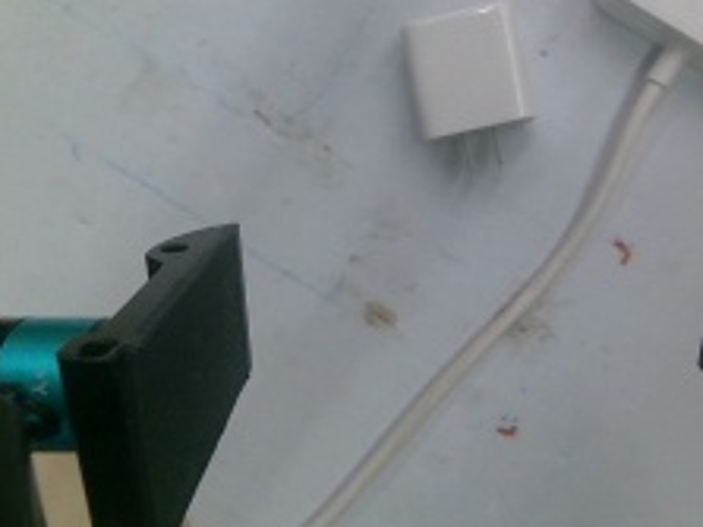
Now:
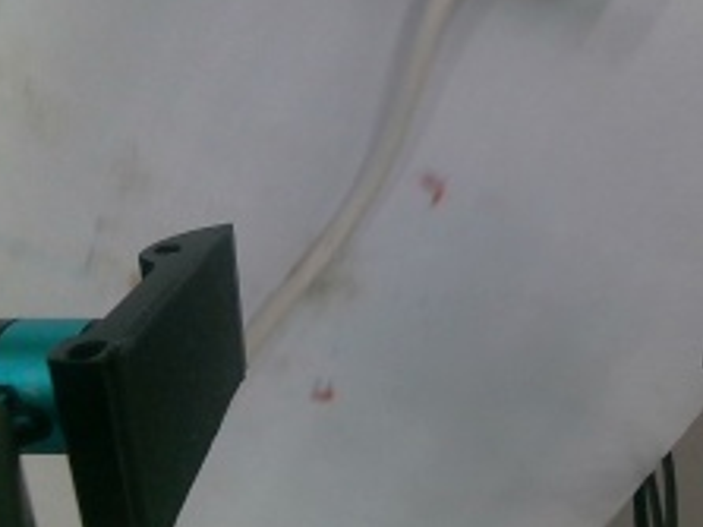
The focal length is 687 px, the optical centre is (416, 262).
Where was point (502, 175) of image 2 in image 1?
[681, 244]
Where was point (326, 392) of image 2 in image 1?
[510, 428]
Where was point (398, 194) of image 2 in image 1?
[594, 253]
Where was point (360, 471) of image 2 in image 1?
[531, 514]
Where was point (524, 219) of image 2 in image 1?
[697, 283]
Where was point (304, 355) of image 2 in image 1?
[497, 390]
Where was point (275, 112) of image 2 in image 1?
[505, 181]
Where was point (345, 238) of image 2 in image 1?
[547, 286]
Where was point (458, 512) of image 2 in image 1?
out of view
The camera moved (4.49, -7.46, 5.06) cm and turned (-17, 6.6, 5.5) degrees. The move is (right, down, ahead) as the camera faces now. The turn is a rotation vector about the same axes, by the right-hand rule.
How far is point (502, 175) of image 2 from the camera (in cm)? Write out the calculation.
Match in image 1: (681, 244)
Lens distortion: small
With the camera's turn undone = (681, 244) rotated by (17, -6.6, -5.5) degrees = (593, 14)
Parallax in y = 14 - 175 = -161 px
Pixels from centre = 14 - 262 = -248 px
Depth = (focal length * move down - pixels from centre * move ahead) / parallax = (687 * (-7.46) - (-248) * 5.06) / (-161) = (-5125.02 - (-1254.88)) / (-161) = -3870.14 / (-161) = 24.0 cm
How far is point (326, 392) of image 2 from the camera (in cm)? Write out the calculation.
Match in image 1: (510, 428)
Lens distortion: small
With the camera's turn undone = (510, 428) rotated by (17, -6.6, -5.5) degrees = (434, 215)
Parallax in y = 215 - 392 = -177 px
Pixels from centre = 215 - 262 = -47 px
Depth = (focal length * move down - pixels from centre * move ahead) / parallax = (687 * (-7.46) - (-47) * 5.06) / (-177) = (-5125.02 - (-237.82)) / (-177) = -4887.2 / (-177) = 27.6 cm
